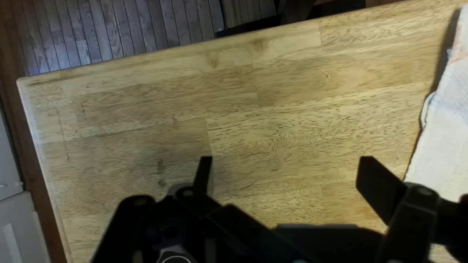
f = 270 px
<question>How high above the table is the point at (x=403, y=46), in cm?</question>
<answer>0.0 centimetres.</answer>
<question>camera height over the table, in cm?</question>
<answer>39.4 centimetres.</answer>
